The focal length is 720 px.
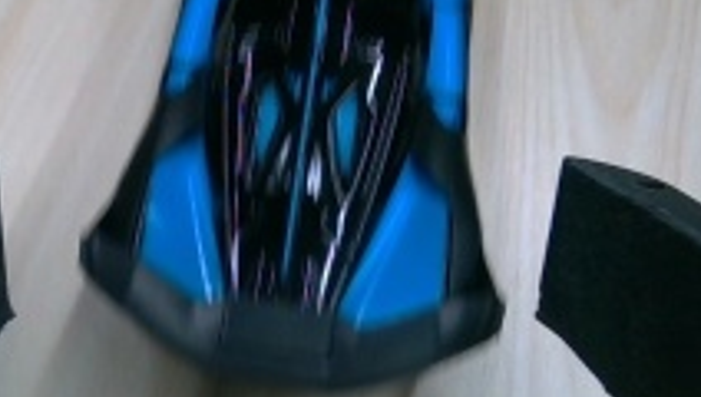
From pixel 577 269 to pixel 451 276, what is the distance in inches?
1.06

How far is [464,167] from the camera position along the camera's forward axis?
0.447 feet

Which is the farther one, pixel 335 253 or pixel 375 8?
pixel 375 8

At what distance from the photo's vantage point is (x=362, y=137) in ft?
0.445

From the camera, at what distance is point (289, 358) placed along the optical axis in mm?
110

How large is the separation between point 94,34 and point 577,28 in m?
0.123

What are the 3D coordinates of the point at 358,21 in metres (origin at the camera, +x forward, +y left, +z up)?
(0.149, -0.001, 0.036)

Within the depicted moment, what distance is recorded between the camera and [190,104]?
137 mm

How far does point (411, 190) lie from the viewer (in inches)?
5.21

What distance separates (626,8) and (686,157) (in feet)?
0.147

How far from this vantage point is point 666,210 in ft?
0.288

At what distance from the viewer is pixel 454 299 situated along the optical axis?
120 mm

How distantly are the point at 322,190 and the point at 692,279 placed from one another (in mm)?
62

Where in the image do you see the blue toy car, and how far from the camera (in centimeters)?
(312, 107), 13.7 centimeters

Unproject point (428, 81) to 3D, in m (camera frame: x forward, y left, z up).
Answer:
(0.146, -0.015, 0.023)

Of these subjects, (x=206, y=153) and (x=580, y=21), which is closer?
(x=206, y=153)

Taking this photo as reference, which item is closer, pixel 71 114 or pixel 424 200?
pixel 424 200

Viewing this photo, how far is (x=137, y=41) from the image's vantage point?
17.7 centimetres
